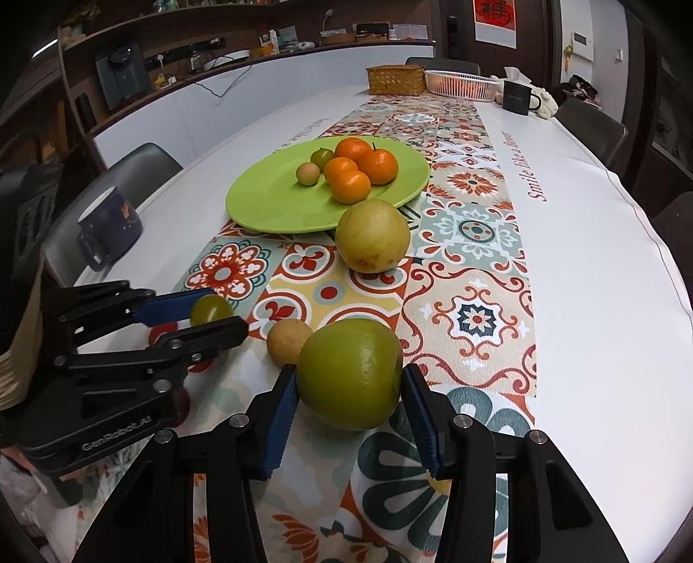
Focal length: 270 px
Guess how far the spot at pixel 324,484 is from the lens.
=> 4.3 inches
What's the range from the camera to the chair at 143,163?
=> 15.6 inches
